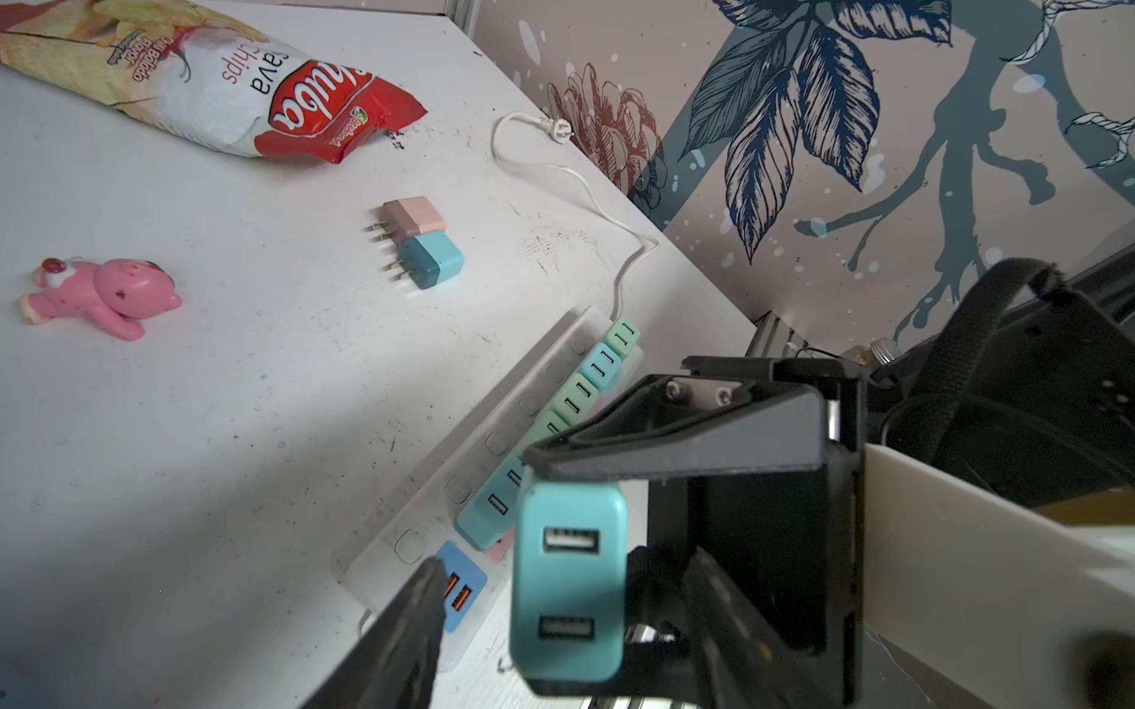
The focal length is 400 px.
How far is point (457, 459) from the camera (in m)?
0.274
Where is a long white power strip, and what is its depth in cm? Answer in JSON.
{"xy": [415, 535], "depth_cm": 23.9}
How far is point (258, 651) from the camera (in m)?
0.208
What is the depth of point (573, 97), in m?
0.673
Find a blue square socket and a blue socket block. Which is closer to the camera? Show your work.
Blue square socket: at (431, 259), depth ≈ 35.8 cm
Blue socket block: at (569, 567), depth ≈ 8.7 cm
Compare the depths: 8.7 < 35.8
Closer to the camera: blue socket block
